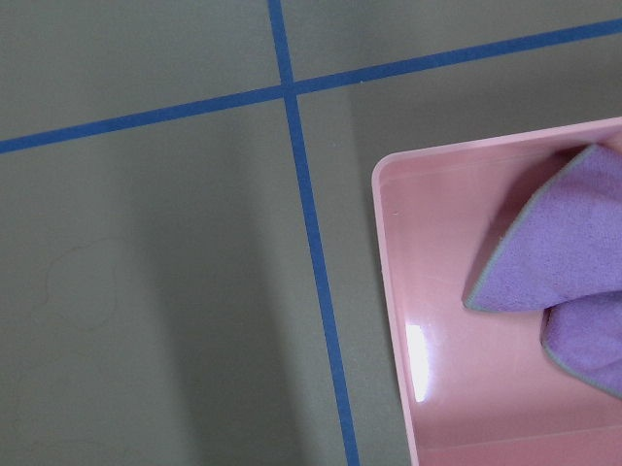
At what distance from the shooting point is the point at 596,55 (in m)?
0.336

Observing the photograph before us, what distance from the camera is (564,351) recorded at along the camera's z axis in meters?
0.333

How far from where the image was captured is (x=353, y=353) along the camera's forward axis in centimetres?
36.3

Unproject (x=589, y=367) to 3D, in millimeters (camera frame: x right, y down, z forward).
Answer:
(206, 101, 333)

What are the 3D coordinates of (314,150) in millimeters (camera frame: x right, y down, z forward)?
(2, -64, 354)

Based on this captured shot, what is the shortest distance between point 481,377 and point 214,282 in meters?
0.226

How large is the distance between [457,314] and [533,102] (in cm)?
17.3

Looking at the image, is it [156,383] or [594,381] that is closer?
[594,381]

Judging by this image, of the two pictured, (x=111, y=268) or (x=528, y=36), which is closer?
(x=528, y=36)

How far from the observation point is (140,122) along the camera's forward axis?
362 mm

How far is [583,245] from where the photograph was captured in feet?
0.974

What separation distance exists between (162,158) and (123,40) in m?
0.099

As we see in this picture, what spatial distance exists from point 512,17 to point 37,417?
0.506 meters

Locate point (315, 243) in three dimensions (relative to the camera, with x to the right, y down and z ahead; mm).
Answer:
(3, 9, 359)

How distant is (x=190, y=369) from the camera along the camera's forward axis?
373 mm

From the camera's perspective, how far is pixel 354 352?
36.3cm

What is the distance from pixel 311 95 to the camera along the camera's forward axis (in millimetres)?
352

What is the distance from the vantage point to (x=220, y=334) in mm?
369

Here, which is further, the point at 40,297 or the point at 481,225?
the point at 40,297

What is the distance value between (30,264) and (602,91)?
47.5 centimetres

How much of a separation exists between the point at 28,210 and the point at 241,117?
19.4 cm
